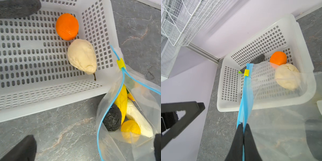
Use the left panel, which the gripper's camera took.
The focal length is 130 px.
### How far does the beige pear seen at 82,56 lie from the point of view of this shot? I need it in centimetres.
Close to 29.9 cm.

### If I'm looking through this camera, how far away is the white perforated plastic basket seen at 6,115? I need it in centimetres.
Estimated at 18.8 cm.

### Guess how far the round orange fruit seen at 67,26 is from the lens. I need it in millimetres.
313 mm, roughly.

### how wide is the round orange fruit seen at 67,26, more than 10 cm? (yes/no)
no

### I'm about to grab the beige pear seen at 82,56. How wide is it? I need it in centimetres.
Probably around 7.7 cm.

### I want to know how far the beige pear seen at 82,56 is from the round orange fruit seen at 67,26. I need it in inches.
Around 3.2 in, point to point.

